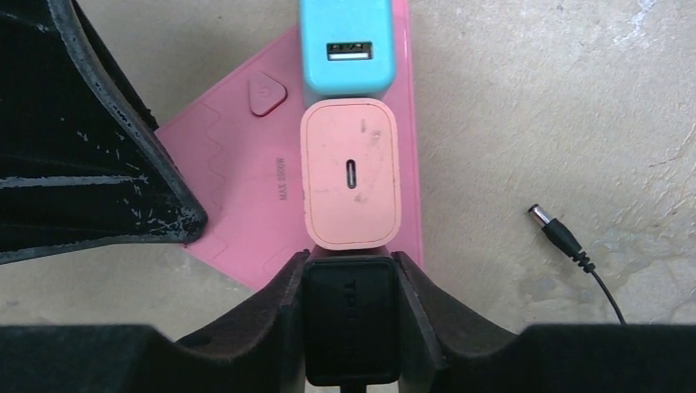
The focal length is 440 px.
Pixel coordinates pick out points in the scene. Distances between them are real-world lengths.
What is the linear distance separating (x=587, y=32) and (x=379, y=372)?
166mm

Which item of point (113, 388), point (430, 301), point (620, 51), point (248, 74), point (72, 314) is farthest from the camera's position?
point (72, 314)

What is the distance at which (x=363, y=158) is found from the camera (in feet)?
0.40

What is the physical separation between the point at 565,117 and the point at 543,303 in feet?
0.27

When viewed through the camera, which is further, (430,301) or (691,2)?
(691,2)

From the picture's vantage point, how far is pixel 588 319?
0.623ft

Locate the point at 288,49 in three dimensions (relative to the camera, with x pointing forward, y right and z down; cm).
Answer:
(15.9, -2.2, -5.4)

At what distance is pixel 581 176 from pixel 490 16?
81 millimetres

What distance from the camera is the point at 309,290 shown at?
11.9 cm

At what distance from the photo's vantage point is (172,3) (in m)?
0.20

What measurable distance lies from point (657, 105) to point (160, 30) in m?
0.23

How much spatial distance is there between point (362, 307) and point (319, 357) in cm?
1.8

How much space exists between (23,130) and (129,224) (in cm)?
4.2

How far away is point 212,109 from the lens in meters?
0.16

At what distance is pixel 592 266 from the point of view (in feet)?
0.58

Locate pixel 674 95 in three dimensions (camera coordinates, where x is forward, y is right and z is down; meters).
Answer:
(0.181, 0.140, -0.043)

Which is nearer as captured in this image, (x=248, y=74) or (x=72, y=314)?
(x=248, y=74)

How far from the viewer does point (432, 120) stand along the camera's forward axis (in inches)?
7.59

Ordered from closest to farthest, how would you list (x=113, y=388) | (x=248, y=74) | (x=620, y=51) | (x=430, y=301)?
1. (x=113, y=388)
2. (x=430, y=301)
3. (x=248, y=74)
4. (x=620, y=51)

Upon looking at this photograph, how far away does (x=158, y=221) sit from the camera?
143 millimetres

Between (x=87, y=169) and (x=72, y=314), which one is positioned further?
(x=72, y=314)

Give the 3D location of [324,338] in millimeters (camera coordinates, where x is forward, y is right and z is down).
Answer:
(118, -6, 38)

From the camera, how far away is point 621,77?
18.3 cm
